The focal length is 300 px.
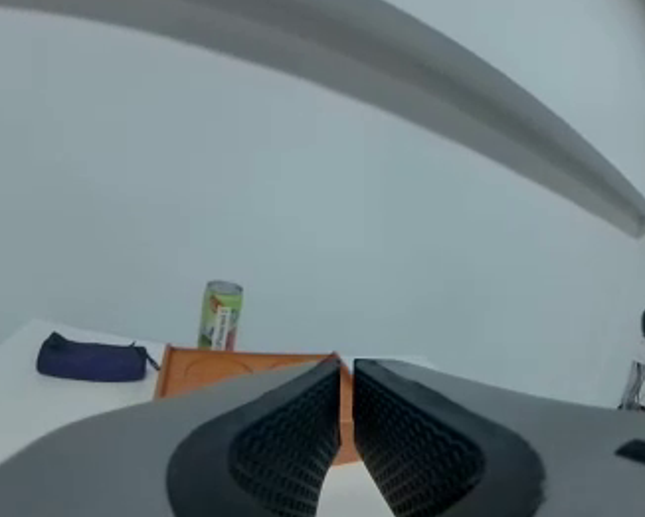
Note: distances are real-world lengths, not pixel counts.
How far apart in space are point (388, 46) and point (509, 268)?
83.5 cm

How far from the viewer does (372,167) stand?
70.5 cm

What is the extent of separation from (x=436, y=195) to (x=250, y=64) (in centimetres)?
58.4

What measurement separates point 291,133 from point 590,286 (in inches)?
64.87

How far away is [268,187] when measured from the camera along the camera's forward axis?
2.098ft

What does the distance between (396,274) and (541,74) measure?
2.328ft

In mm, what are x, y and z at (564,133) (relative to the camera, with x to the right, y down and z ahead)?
(796, -391, 742)

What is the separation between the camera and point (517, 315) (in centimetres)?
103.1

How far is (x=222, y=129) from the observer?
581mm

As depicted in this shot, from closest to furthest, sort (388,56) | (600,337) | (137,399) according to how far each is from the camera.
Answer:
(137,399) → (388,56) → (600,337)

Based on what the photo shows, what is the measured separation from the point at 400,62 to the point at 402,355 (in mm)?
833

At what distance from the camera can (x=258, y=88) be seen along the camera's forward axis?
22.83 inches

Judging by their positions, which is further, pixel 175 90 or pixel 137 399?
pixel 175 90

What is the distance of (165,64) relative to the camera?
0.509 m

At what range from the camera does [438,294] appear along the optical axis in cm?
86.4

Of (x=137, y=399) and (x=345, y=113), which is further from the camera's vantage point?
(x=345, y=113)

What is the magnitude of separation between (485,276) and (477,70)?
64.5 centimetres

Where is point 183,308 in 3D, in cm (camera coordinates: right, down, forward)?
(-30.9, 11.4, 64.5)

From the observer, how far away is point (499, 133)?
811 millimetres

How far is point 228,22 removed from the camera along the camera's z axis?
0.522m

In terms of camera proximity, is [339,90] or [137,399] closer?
[137,399]

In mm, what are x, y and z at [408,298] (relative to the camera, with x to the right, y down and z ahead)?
(243, 116, 830)

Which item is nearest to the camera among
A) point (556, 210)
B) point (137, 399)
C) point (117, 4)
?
point (137, 399)
